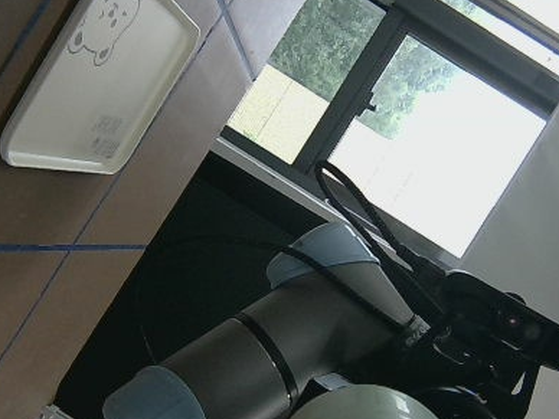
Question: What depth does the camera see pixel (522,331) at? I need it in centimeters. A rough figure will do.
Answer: Estimated at 39 cm.

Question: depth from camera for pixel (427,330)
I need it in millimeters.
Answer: That's 440 mm.

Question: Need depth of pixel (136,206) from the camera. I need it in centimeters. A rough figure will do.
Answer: 112 cm from the camera.

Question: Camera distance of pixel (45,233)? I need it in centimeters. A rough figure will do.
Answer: Estimated at 84 cm.

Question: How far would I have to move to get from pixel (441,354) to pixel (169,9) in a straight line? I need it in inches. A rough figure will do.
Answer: 21 in

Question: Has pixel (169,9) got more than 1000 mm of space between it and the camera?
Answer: No

